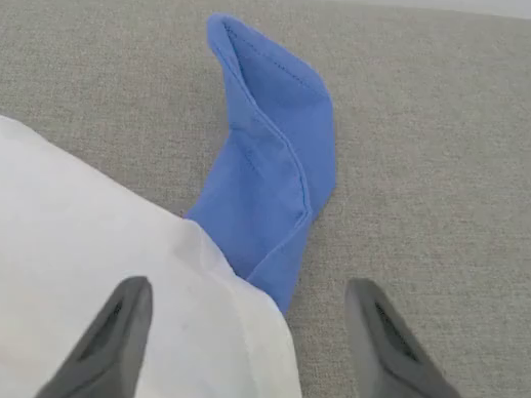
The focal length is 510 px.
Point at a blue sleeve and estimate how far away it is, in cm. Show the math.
Position in the image: (269, 158)
Edges: (216, 159), (335, 172)
Span in pixels = √((335 - 216)² + (172 - 159)²) = 120 px
Physical span ≈ 6.0 cm
Distance = focal length · physical span / span in pixels = 510 · 6.0 / 120 = 25.5 cm
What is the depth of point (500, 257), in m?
0.24
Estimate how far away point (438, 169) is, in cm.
27.5
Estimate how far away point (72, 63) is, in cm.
29.5
